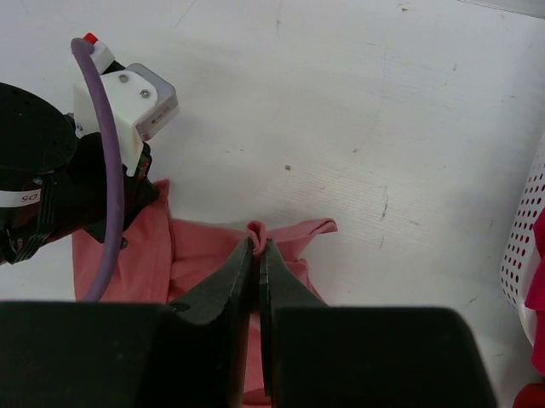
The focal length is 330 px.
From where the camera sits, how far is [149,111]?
0.738 ft

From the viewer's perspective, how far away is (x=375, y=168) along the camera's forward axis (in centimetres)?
35.1

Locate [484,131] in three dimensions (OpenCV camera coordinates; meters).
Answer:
(0.215, -0.079, 0.335)

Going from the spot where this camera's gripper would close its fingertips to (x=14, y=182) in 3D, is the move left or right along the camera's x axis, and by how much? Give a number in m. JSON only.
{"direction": "left", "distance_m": 0.117}

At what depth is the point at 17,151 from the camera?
0.503 ft

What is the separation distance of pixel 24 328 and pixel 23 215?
19.1cm

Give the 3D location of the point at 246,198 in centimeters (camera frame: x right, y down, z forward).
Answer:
(-2.9, -1.2, 37.1)

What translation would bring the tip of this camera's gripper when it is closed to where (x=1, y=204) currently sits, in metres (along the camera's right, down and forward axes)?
(-0.130, -0.019, 0.016)

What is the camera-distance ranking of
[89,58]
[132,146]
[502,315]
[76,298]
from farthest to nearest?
[76,298], [502,315], [132,146], [89,58]

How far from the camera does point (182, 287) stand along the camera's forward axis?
36.8cm

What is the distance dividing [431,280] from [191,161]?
11.39 inches

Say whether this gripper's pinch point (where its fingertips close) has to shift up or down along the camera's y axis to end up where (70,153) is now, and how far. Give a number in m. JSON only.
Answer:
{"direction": "up", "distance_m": 0.046}

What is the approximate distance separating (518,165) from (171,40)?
39.7 cm

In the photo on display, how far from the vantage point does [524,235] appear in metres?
0.280

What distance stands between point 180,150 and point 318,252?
194mm

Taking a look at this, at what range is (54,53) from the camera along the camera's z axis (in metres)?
0.405

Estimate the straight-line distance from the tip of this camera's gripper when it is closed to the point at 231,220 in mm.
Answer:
227

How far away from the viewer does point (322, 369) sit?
2.9cm

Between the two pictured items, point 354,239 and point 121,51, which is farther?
point 121,51

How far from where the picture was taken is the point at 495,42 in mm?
333

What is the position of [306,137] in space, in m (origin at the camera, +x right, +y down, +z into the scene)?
(0.036, -0.078, 0.361)

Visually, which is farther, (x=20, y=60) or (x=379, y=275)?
(x=20, y=60)

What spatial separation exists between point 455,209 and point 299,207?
0.160 meters

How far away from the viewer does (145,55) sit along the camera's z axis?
388 millimetres

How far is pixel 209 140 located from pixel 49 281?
265 millimetres

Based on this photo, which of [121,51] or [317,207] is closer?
[317,207]

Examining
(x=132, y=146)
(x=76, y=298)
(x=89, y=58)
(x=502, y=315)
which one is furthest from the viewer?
(x=76, y=298)
